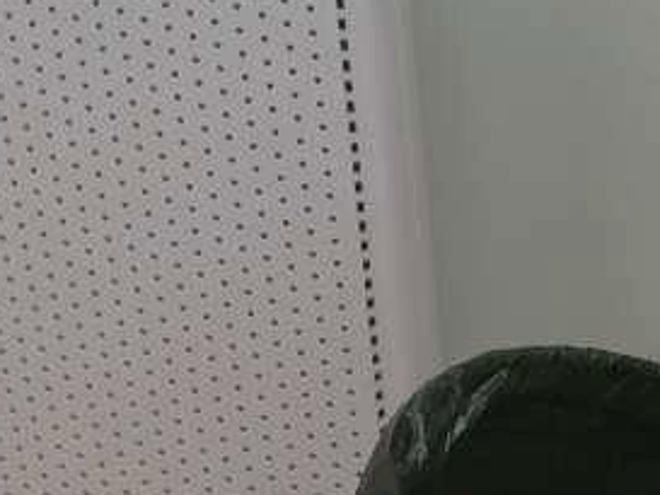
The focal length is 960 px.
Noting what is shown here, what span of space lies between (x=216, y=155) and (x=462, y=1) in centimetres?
52.8

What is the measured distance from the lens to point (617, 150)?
1089 millimetres

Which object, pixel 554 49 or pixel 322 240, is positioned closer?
pixel 322 240

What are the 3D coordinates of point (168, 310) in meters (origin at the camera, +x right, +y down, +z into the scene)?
(-0.118, 0.046, 0.692)

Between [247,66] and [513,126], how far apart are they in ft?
1.716

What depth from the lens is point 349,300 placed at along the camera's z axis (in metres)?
0.668

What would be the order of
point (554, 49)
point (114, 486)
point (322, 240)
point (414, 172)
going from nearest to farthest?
point (322, 240), point (114, 486), point (414, 172), point (554, 49)

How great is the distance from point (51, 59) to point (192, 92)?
4.16 inches

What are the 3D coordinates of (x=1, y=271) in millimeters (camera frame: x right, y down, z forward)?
(-247, 18, 711)

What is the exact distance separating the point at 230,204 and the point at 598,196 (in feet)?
1.874

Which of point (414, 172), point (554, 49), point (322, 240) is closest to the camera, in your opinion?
point (322, 240)

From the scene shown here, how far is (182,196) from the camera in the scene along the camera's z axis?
2.222 feet

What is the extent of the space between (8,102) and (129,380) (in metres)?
0.220

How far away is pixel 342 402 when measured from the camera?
67.9 centimetres

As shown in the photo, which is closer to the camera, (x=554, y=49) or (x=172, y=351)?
(x=172, y=351)

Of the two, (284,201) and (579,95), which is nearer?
(284,201)

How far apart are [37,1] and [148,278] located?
0.686ft

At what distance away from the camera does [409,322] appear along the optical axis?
2.255ft

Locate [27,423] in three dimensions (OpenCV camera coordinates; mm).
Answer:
(-234, 137, 727)

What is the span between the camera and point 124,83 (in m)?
0.672

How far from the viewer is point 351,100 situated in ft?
2.143

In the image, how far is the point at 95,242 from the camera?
27.32 inches

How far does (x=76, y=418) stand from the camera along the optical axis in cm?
71.9
